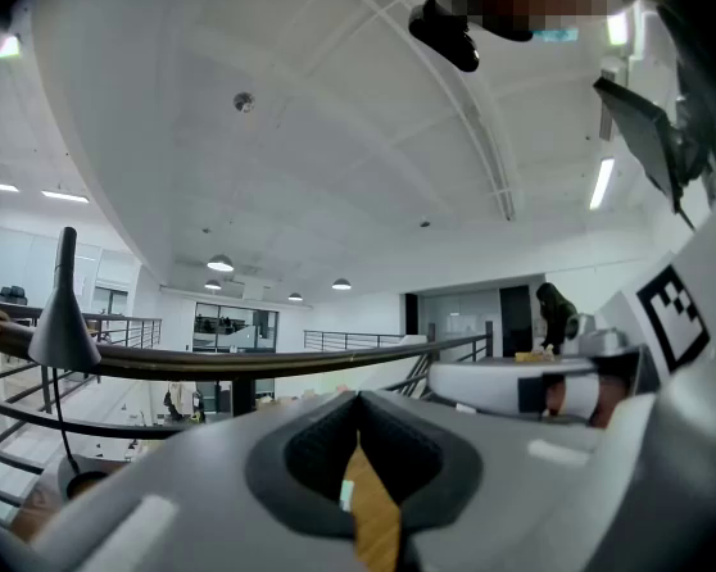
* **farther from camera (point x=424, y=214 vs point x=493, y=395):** point x=424, y=214
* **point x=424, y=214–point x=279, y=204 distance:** 2.99 m
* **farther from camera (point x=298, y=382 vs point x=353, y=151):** point x=298, y=382
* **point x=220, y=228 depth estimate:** 3.80 m
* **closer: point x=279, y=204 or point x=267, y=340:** point x=279, y=204
